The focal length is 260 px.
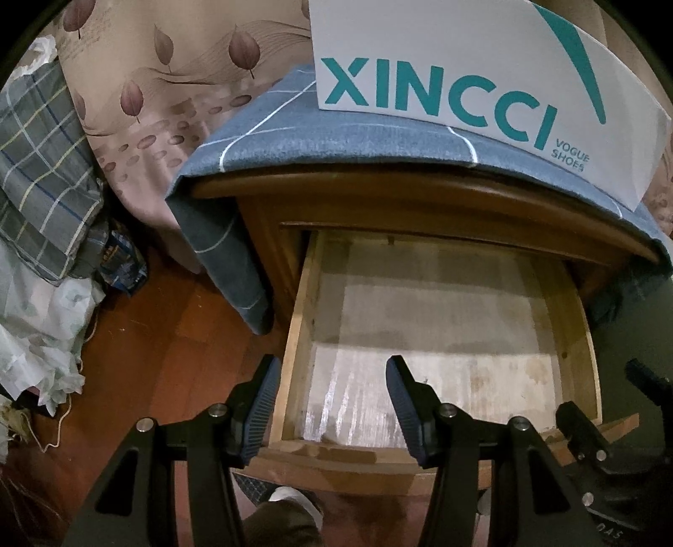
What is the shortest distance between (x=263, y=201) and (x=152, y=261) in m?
0.804

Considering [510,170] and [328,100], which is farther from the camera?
[328,100]

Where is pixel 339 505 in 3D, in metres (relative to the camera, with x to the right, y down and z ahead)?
(0.014, 0.415, 0.371)

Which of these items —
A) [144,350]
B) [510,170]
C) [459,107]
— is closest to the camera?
[510,170]

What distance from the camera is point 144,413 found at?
471 mm

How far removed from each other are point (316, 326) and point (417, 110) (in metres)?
0.247

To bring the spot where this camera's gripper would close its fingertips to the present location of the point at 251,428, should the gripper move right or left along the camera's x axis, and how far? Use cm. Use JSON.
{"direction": "left", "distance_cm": 2.7}

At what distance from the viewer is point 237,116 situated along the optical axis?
0.163 meters

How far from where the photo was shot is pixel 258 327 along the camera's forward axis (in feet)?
1.229

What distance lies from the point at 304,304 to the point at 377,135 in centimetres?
17.4

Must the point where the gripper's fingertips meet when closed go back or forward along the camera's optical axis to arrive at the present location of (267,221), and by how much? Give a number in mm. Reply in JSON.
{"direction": "forward", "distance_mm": 76}

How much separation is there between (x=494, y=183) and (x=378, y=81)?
3.82 inches

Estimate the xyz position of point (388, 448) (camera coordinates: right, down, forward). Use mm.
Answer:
(54, 153, 212)

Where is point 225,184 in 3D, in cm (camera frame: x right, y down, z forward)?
(-6.5, -6.4, 13.9)

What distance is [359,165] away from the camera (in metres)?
0.127

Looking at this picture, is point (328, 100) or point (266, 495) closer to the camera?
point (328, 100)

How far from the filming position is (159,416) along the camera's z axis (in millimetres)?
470

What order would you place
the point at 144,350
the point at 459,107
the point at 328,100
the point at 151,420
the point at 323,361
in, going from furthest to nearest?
the point at 144,350
the point at 323,361
the point at 328,100
the point at 459,107
the point at 151,420

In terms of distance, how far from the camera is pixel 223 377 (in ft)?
1.721

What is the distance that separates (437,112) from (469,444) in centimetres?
17.8

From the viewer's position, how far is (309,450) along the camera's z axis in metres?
0.173

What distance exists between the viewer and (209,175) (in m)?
0.139

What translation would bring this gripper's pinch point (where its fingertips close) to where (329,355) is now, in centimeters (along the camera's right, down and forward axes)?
(-0.3, 4.0, 15.6)

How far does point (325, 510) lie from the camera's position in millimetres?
365

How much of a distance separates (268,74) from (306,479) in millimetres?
574

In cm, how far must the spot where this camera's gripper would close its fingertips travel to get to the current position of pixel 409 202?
11.7

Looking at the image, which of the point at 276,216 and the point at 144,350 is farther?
the point at 144,350
